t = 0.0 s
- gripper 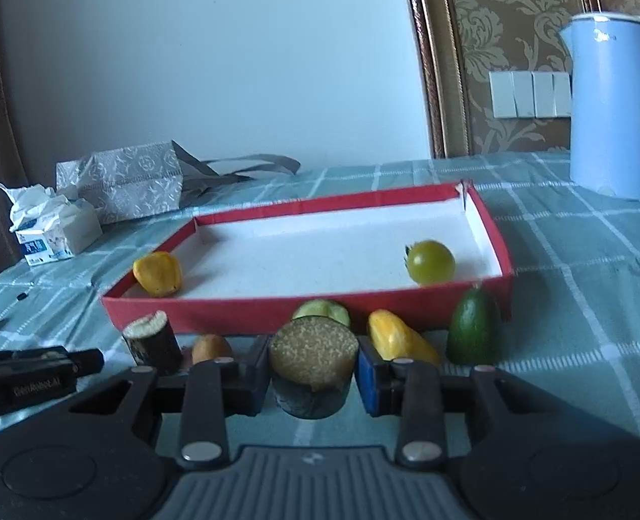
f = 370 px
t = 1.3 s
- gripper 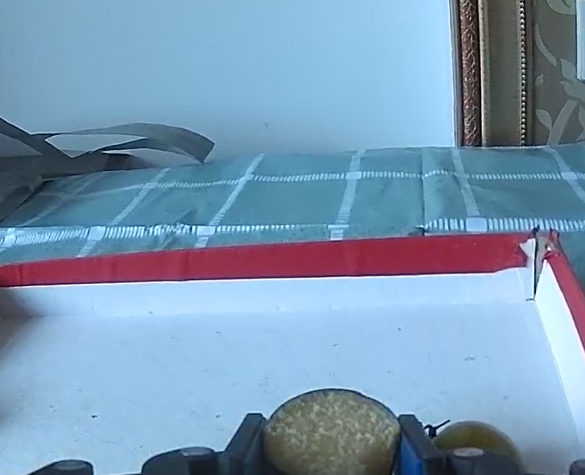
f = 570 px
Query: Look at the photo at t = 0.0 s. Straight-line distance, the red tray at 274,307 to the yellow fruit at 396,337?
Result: The actual distance between the red tray at 274,307 and the yellow fruit at 396,337 is close to 86 mm.
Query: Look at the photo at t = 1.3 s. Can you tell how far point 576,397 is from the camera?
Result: The range from the camera to point 576,397 is 190 mm.
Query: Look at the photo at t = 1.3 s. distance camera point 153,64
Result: The z-distance from the camera to point 153,64 is 686 mm.
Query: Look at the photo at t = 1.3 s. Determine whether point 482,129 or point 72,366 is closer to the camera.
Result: Comparing point 482,129 and point 72,366, the smaller distance from the camera belongs to point 72,366.
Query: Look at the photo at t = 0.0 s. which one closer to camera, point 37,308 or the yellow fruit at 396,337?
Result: Of the yellow fruit at 396,337 and point 37,308, the one nearer the lens is the yellow fruit at 396,337.
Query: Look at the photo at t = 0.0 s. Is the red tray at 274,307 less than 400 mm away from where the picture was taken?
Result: Yes
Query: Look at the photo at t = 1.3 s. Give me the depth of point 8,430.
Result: The estimated depth of point 8,430 from the camera is 223 mm.
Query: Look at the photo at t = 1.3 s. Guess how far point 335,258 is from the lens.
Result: Seen from the camera, point 335,258 lies at a depth of 280 mm.
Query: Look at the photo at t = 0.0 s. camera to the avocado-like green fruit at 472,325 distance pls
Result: The photo places the avocado-like green fruit at 472,325 at a depth of 189 mm.
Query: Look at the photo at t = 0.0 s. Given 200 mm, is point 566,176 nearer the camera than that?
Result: No
